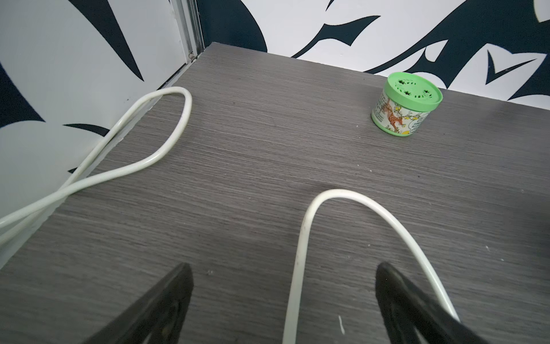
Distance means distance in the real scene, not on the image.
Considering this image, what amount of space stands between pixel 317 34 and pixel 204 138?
0.292 m

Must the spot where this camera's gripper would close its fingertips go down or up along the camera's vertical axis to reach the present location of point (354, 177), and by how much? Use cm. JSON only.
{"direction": "up", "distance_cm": 3.9}

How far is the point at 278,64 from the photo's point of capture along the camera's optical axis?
1.168ft

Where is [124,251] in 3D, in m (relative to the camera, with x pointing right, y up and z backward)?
(-0.117, -0.060, -0.144)

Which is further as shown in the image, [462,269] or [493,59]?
[493,59]

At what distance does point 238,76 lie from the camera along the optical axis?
0.314 meters

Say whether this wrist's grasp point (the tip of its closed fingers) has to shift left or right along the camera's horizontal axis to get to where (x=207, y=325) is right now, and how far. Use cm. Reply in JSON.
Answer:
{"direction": "left", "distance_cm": 4.7}

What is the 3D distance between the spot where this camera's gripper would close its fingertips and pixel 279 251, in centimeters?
6.2

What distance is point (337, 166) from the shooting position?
219mm

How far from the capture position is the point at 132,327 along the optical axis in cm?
6.7

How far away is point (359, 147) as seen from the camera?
242 mm

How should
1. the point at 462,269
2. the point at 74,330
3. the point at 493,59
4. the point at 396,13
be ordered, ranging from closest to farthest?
the point at 74,330, the point at 462,269, the point at 396,13, the point at 493,59

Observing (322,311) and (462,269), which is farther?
(462,269)

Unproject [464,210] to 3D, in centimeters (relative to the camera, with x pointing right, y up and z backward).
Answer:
(19.3, -4.5, -20.1)

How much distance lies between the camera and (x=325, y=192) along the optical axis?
165mm

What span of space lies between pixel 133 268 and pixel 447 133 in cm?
39.6

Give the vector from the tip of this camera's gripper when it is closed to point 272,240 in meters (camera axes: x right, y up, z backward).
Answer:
(-0.007, -0.008, -0.065)

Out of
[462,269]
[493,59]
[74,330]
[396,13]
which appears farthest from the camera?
[493,59]

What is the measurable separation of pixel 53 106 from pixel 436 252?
41.0 centimetres

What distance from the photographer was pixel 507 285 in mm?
161

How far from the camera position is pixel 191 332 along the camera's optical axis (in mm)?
121

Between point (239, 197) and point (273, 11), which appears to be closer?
point (239, 197)

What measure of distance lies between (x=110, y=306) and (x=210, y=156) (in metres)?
0.131

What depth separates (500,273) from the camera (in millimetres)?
166

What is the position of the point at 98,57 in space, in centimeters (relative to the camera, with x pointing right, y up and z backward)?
(-22.9, 12.8, -24.1)

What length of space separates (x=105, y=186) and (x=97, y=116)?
0.138 meters

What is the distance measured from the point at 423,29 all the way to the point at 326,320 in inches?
17.23
